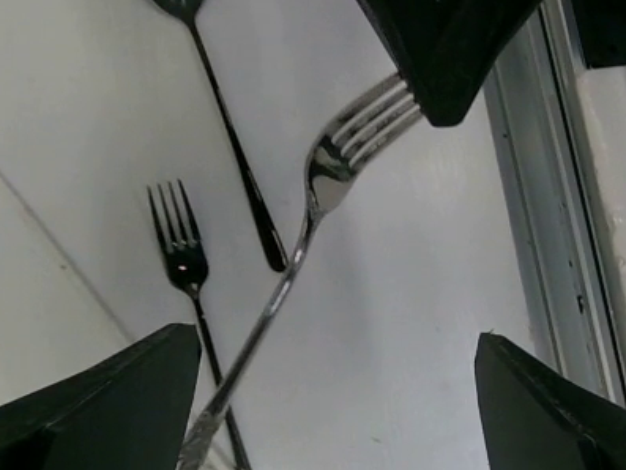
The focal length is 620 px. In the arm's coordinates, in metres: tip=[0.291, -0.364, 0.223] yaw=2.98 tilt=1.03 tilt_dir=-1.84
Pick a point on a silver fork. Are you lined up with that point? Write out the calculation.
Silver fork: pixel (369, 125)
Where the gripper would land if lowered straight down: (282, 356)
Offset right in the image ≈ 0.017 m
Offset up in the image ≈ 0.074 m
Image right, in the arm's axes = (cos(yaw), sin(yaw)) = (cos(2.98), sin(2.98)) = (-0.987, 0.161)
Image up, in the arm's axes = (-sin(yaw), cos(yaw)) = (-0.161, -0.987)
Move = offset right × image right + offset up × image up = 0.017 × (-0.987, 0.161) + 0.074 × (-0.161, -0.987) = (-0.029, -0.070) m
Target = tip + move = (0.291, -0.364) + (-0.029, -0.070) = (0.262, -0.434) m
Length of the move = √((-0.029)² + (-0.070)²) = 0.076 m
Lined up (within 0.02 m)? 0.076 ≥ 0.02, so no
